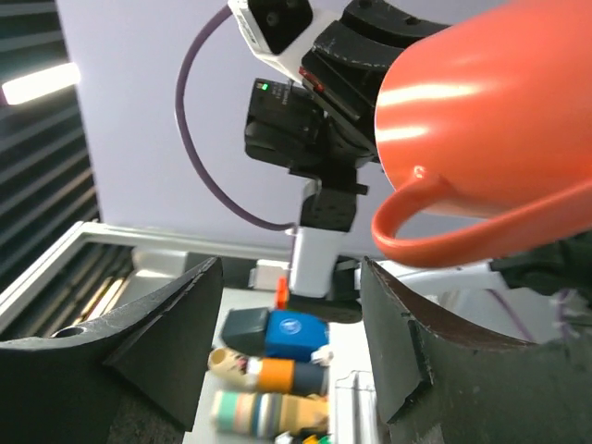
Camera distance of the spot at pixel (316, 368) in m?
roughly 2.53 meters
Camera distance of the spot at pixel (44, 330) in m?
roughly 2.42 meters
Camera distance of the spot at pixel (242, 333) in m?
roughly 2.62 meters
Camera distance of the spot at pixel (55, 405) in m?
roughly 0.05 meters
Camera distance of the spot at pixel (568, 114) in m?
roughly 0.09 meters
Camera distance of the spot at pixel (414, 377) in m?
roughly 0.07 meters
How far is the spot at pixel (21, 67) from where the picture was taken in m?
roughly 1.96 meters
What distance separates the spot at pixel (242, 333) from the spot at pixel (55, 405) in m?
roughly 2.71 meters
